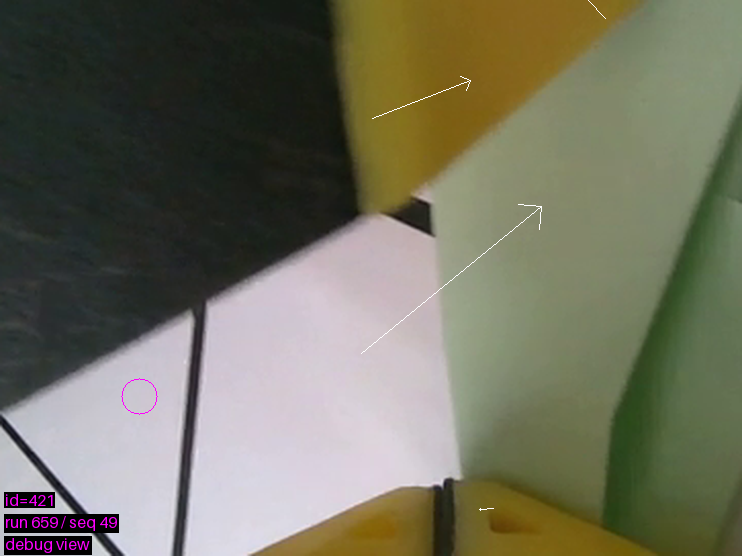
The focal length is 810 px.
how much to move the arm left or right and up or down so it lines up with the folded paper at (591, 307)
Right: 0.6 inches; up: 1.1 inches

